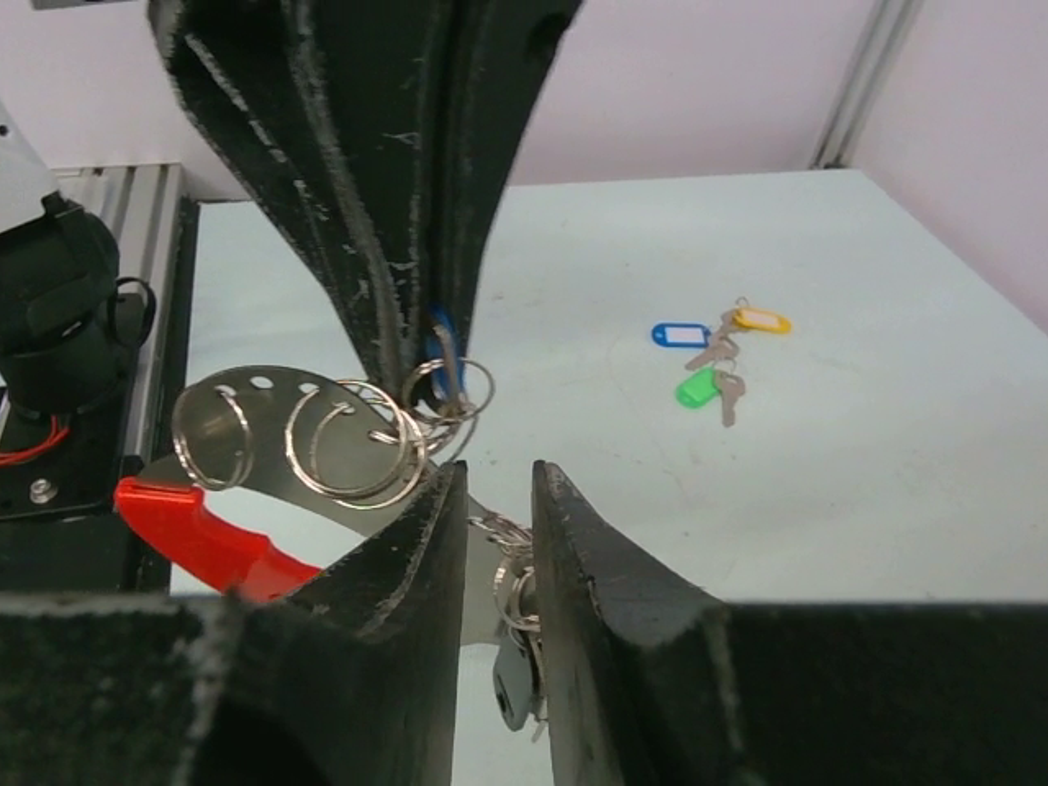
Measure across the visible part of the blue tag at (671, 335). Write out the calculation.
True size ≈ 5.0 cm
Edge pixels: (650, 335), (711, 335)
Size in the image = 711 - 650 = 61 px
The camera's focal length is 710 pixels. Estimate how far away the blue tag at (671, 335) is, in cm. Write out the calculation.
Depth = focal length × true size / size in the image = 710 × 5.0 / 61 = 58.2 cm
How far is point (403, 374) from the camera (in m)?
0.138
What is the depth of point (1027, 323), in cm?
61.3
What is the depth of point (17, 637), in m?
0.033
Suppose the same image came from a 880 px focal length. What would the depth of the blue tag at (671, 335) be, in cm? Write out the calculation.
Depth = focal length × true size / size in the image = 880 × 5.0 / 61 = 72.1 cm
